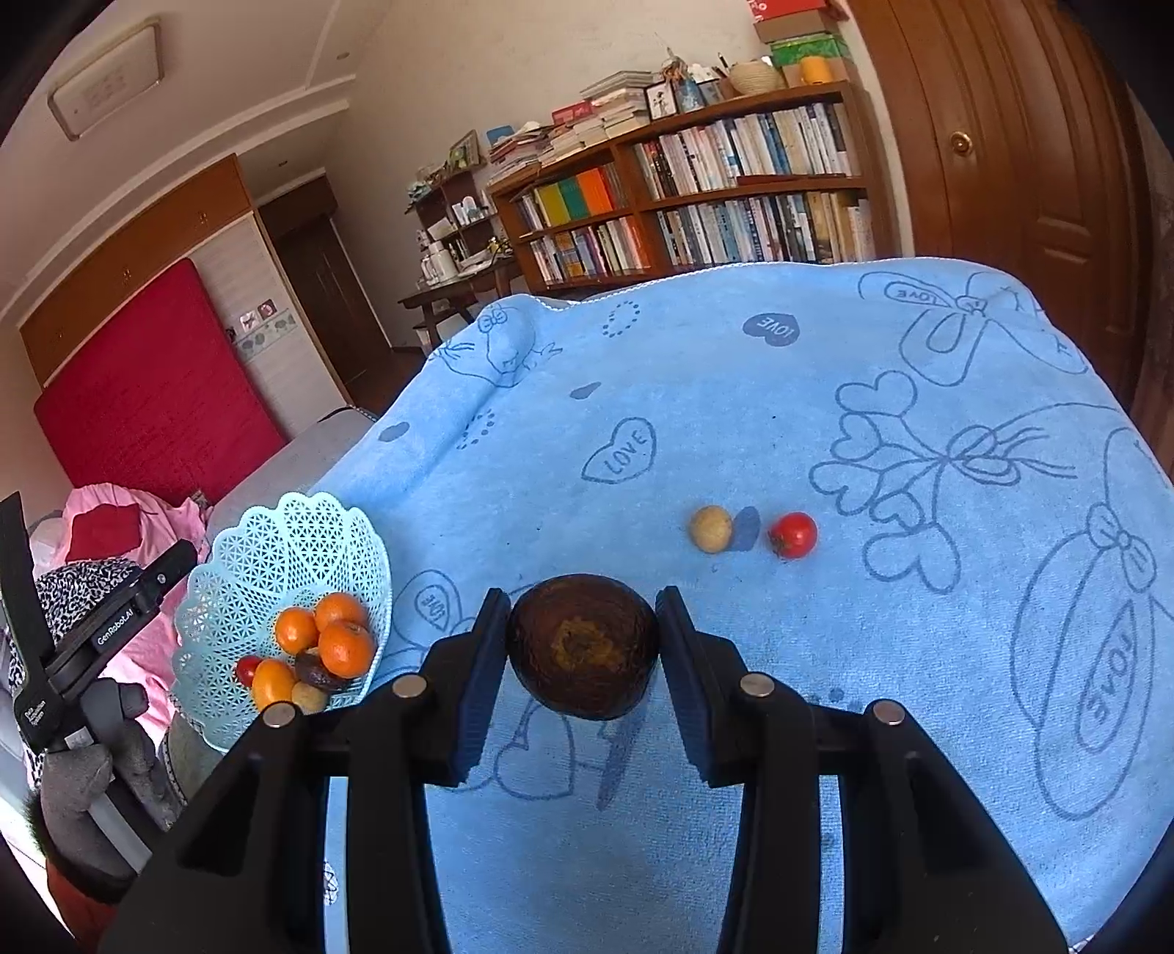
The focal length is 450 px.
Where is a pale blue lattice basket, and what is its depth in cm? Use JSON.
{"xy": [241, 580], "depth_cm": 30.2}
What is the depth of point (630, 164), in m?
1.24
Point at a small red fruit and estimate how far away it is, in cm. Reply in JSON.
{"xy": [794, 534], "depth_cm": 22.7}
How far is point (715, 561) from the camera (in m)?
0.26
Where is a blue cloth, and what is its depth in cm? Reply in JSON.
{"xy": [734, 410], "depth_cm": 35.5}
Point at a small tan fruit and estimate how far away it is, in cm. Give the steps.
Pixel: (709, 529)
Edges: (710, 505), (710, 553)
Span in the image = 553 − 505 = 48 px
Real span ≈ 2.8 cm
Depth = focal length × real span ÷ span in the image = 450 × 2.8 ÷ 48 = 26.2 cm
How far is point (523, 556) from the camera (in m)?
0.31
